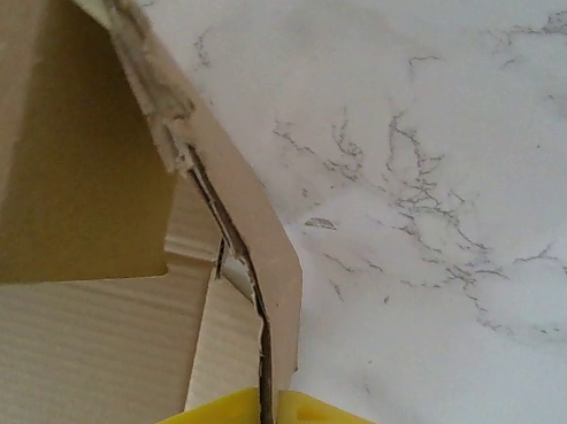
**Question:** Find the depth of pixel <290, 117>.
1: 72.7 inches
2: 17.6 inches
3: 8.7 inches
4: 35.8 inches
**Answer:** 3

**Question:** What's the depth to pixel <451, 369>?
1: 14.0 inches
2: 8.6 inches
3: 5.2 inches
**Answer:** 2

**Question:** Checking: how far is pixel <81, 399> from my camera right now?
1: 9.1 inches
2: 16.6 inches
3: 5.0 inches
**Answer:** 1

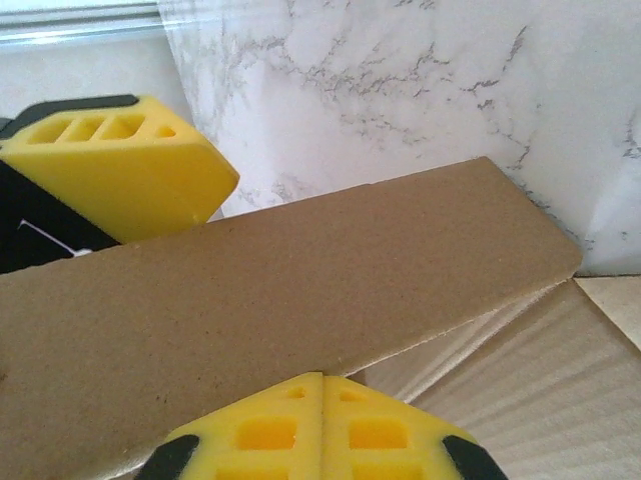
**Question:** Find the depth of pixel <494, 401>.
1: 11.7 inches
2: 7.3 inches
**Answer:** 2

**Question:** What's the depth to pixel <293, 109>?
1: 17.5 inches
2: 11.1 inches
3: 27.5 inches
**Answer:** 2

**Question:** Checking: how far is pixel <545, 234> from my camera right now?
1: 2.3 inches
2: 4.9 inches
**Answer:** 2

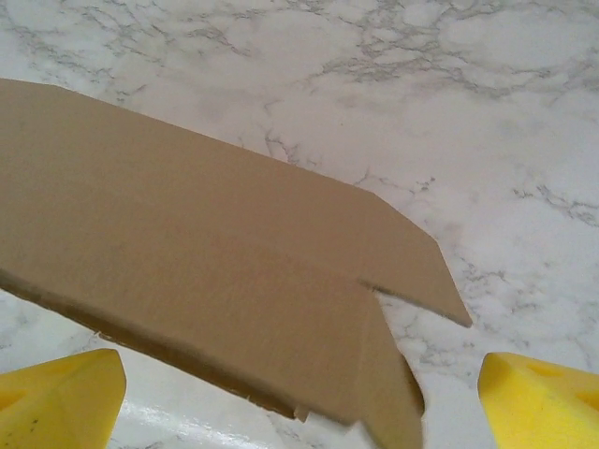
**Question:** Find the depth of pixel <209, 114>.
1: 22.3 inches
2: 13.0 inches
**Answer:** 2

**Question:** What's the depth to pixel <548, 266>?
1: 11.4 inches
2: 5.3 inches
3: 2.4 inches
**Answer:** 1

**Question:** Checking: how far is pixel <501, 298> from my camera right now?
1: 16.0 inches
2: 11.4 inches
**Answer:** 2

